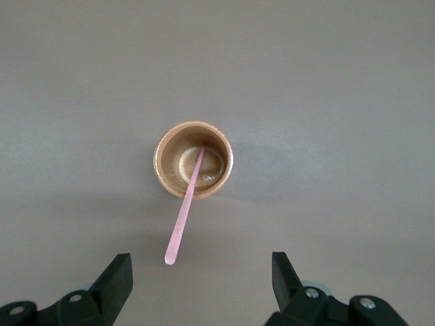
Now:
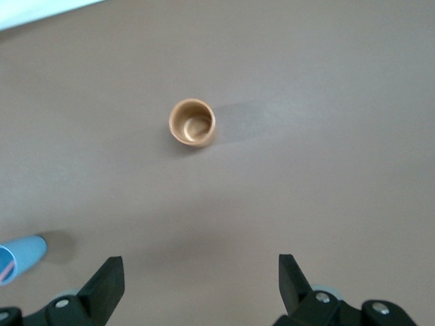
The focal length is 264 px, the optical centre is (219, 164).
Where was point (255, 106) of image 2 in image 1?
[292, 159]
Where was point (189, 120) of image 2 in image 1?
[192, 149]
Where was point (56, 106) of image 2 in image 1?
[13, 69]
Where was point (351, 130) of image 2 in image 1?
[416, 237]
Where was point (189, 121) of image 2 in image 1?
[191, 151]
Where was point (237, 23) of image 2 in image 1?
[301, 39]
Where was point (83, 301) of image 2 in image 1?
on the gripper
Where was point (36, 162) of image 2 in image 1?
out of view
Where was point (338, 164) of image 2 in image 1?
[385, 280]
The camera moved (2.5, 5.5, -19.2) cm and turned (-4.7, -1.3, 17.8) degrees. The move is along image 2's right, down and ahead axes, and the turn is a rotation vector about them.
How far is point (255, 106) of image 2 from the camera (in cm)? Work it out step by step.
Same point in image 1: (292, 159)
Lens distortion: small
With the camera's turn undone = (292, 159) rotated by (4.7, 1.3, -17.8) degrees = (291, 114)
Parallax in x = 291 − 255 = 36 px
Pixels from centre = 291 − 219 = 72 px
Depth = (focal length × move right − pixels from centre × move ahead) ÷ parallax = (264 × 2.5 − 72 × (-19.2)) ÷ 36 = (660 − (-1382.4)) ÷ 36 = 2042.4 ÷ 36 = 56.7 cm
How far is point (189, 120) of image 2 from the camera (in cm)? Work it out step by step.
Same point in image 1: (192, 149)
Lens distortion: small
With the camera's turn undone = (192, 149) rotated by (4.7, 1.3, -17.8) degrees = (191, 136)
Parallax in y = 136 − 120 = 16 px
Pixels from centre = 136 − 164 = -28 px
Depth = (focal length × move down − pixels from centre × move ahead) ÷ parallax = (264 × 5.5 − (-28) × (-19.2)) ÷ 16 = (1452 − 537.6) ÷ 16 = 914.4 ÷ 16 = 57.1 cm
